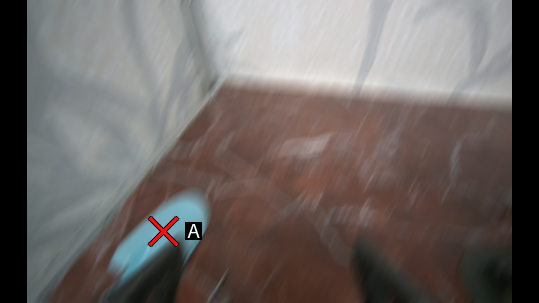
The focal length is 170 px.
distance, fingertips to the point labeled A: 5 inches
